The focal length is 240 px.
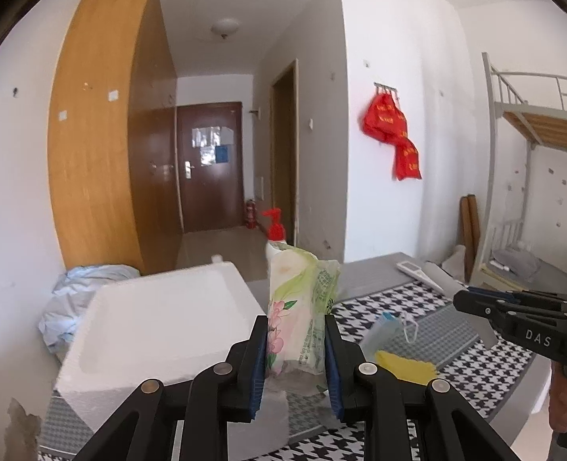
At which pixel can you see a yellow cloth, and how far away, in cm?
[407,368], 24.2 cm

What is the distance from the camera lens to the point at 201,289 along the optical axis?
23.7 centimetres

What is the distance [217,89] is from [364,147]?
297.5 cm

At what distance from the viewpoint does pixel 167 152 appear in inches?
103.07

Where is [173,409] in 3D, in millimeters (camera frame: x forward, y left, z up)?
(59, 38, -58)

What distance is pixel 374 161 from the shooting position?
1459 mm

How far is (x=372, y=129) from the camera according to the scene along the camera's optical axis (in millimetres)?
1320

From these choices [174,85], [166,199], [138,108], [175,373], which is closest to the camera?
[175,373]

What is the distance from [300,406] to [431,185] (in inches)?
76.26

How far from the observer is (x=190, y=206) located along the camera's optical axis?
362.4 centimetres

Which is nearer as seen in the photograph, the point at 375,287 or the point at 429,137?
the point at 375,287

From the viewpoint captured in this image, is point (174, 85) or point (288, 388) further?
point (174, 85)

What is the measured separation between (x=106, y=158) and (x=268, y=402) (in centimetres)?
142.7

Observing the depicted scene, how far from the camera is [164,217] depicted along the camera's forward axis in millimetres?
2169

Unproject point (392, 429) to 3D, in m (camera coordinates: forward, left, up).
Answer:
(0.044, -0.029, -0.052)

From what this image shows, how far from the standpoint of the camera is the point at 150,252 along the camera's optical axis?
1471 millimetres

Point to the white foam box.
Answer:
[163, 320]

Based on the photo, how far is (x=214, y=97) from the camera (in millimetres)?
3320

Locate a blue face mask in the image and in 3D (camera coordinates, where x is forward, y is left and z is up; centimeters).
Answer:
(385,328), at (28.4, -13.5, -12.8)

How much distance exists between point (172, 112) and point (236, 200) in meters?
1.73
